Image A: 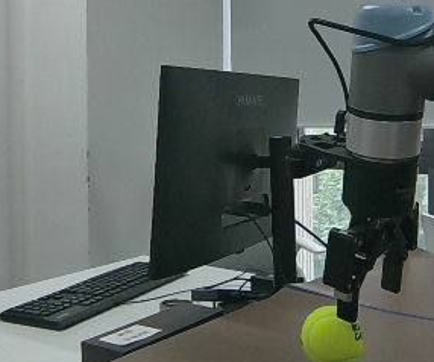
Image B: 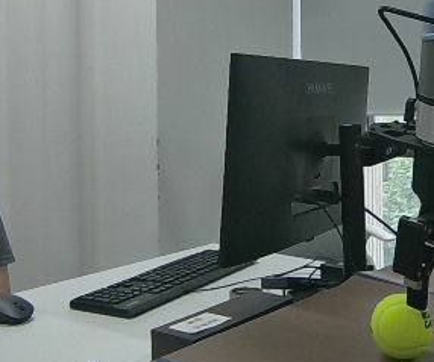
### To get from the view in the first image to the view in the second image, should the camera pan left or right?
left

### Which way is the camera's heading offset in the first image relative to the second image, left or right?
right

